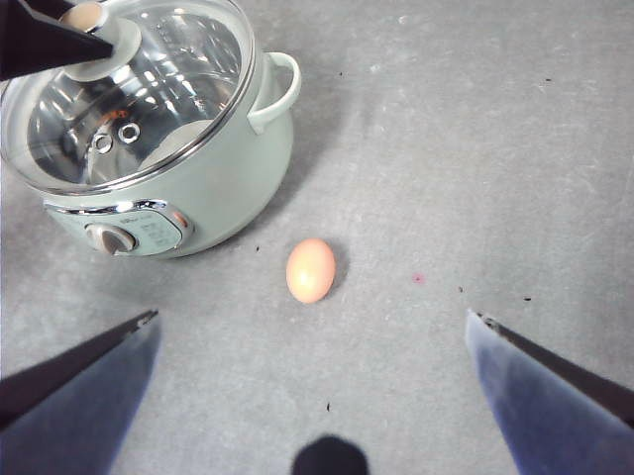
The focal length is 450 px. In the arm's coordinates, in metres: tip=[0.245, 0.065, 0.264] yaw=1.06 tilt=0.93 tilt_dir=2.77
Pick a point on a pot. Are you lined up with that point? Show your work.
Pot: pixel (153, 147)
Spot straight below the gripper: (380, 435)
Gap right in the image ≈ -0.234 m
Gap up in the image ≈ 0.295 m
Image right, in the arm's axes = (cos(yaw), sin(yaw)) = (cos(1.06), sin(1.06)) = (0.489, 0.872)
Image up, in the arm's axes = (-sin(yaw), cos(yaw)) = (-0.872, 0.489)
Move = gap right * image right + gap up * image up = -0.234 * (0.489, 0.872) + 0.295 * (-0.872, 0.489) = (-0.372, -0.060) m
New position = tip + move = (0.245, 0.065) + (-0.372, -0.060) = (-0.127, 0.005) m
Length of the move = sqrt((-0.372)^2 + (-0.060)^2) = 0.377 m
Lined up (within 0.02 m)? 0.377 >= 0.02, so no
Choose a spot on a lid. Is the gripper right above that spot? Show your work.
Lid: pixel (89, 128)
Spot straight below the gripper: (380, 435)
Gap right in the image ≈ -0.267 m
Gap up in the image ≈ 0.274 m
Image right, in the arm's axes = (cos(yaw), sin(yaw)) = (cos(1.06), sin(1.06)) = (0.489, 0.872)
Image up, in the arm's axes = (-sin(yaw), cos(yaw)) = (-0.872, 0.489)
Move = gap right * image right + gap up * image up = -0.267 * (0.489, 0.872) + 0.274 * (-0.872, 0.489) = (-0.369, -0.099) m
New position = tip + move = (0.245, 0.065) + (-0.369, -0.099) = (-0.124, -0.034) m
Length of the move = sqrt((-0.369)^2 + (-0.099)^2) = 0.382 m
Lined up (within 0.02 m)? 0.382 >= 0.02, so no
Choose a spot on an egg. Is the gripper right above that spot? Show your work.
Egg: pixel (311, 266)
Spot straight below the gripper: (380, 435)
Gap right in the image ≈ -0.049 m
Gap up in the image ≈ 0.128 m
Image right, in the arm's axes = (cos(yaw), sin(yaw)) = (cos(1.06), sin(1.06)) = (0.489, 0.872)
Image up, in the arm's axes = (-sin(yaw), cos(yaw)) = (-0.872, 0.489)
Move = gap right * image right + gap up * image up = -0.049 * (0.489, 0.872) + 0.128 * (-0.872, 0.489) = (-0.136, 0.020) m
New position = tip + move = (0.245, 0.065) + (-0.136, 0.020) = (0.109, 0.085) m
Length of the move = sqrt((-0.136)^2 + 0.020^2) = 0.137 m
Lined up (within 0.02 m)? 0.137 >= 0.02, so no
